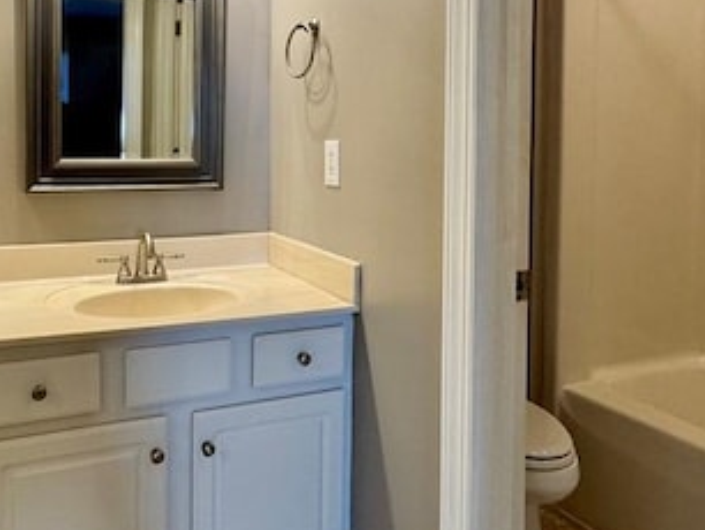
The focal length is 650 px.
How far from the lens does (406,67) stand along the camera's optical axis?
4.65ft

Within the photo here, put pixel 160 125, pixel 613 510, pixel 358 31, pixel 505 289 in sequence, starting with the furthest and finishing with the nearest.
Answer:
1. pixel 613 510
2. pixel 160 125
3. pixel 358 31
4. pixel 505 289

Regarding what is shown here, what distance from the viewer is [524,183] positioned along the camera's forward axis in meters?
1.31

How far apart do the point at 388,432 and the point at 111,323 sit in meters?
0.70

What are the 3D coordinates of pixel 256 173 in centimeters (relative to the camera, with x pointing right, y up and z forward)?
(-32, 30, 208)

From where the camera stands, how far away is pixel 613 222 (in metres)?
2.51

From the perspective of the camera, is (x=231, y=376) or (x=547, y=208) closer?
(x=231, y=376)

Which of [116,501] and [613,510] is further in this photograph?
[613,510]

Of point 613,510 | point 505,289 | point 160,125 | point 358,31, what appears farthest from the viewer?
point 613,510

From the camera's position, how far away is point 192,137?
1.93 metres

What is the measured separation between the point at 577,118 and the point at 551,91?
0.12 metres

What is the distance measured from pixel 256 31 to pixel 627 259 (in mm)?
1573

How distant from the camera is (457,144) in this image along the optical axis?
4.15 feet

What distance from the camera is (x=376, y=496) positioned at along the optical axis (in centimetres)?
173

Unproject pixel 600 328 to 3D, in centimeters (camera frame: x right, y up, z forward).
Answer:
(84, -19, 252)

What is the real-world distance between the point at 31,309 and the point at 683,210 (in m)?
2.36

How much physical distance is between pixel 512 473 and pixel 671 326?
1.60 metres

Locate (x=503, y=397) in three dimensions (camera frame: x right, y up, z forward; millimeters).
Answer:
(271, -236, 1360)

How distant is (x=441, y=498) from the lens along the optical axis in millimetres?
1453

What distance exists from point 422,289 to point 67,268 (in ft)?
3.35

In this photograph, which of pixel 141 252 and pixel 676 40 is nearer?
pixel 141 252

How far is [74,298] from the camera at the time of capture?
64.8 inches

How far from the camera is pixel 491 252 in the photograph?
4.25ft
